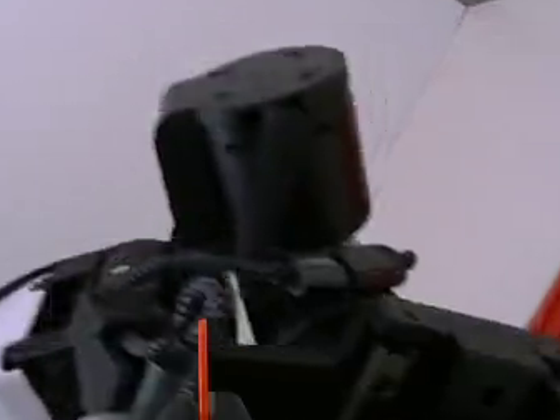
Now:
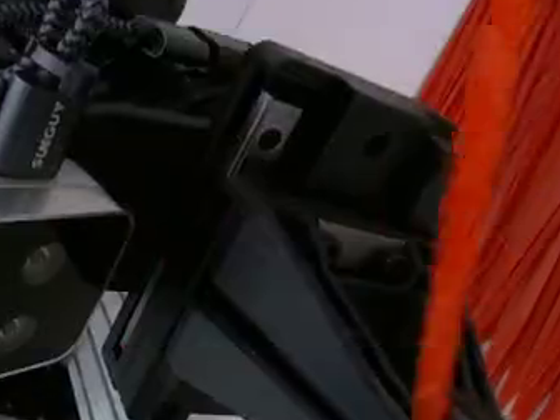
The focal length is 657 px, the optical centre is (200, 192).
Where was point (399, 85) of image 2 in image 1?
[537, 264]
